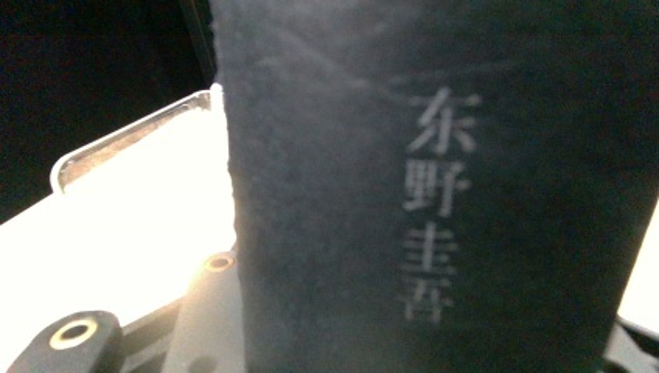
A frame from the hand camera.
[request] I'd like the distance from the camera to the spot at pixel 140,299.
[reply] 30.5 centimetres.
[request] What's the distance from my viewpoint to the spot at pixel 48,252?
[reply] 36.9 centimetres.
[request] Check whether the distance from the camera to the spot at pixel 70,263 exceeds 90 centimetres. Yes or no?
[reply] No.
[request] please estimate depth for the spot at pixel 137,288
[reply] 31.5 centimetres.
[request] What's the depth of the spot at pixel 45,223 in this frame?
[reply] 41.2 centimetres.
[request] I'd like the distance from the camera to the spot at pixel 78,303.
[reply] 30.9 centimetres.
